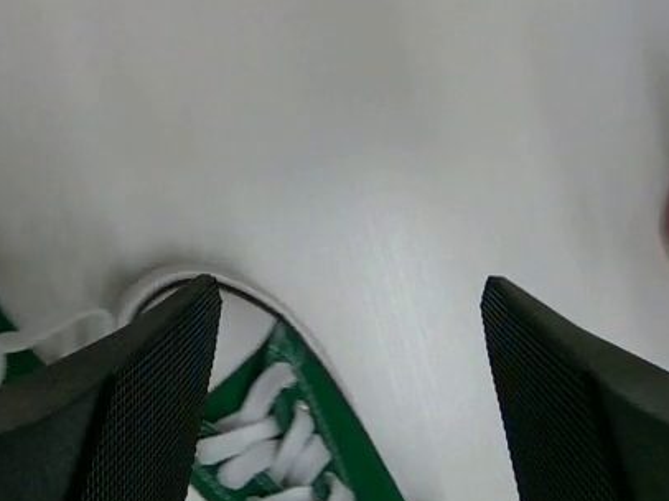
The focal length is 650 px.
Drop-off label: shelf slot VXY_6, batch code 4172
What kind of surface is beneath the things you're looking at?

A plain, pale grey surface.

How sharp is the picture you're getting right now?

Soft and somewhat blurry.

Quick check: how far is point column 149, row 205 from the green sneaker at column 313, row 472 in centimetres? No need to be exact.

About 15 centimetres, straight-line.

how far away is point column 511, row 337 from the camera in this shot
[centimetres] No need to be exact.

About 12 centimetres from the camera.

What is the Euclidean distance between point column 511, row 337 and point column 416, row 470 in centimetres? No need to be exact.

Somewhere around 27 centimetres.

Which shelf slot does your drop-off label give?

The label gives shelf slot VXY_6.

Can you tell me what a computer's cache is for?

A cache keeps recently or often used data close at hand so the computer can get to it faster.

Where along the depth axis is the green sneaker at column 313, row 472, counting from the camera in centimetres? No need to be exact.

It's roughly 29 centimetres from the lens.

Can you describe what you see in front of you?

I see a green shoe with thick white laces at the lower left, with part of another green and white item at the left edge. My two dark, textured gripper fingers reach in from the bottom corners, and a bit of something red shows at the right edge. Most of the rest of the view is a plain, pale surface.

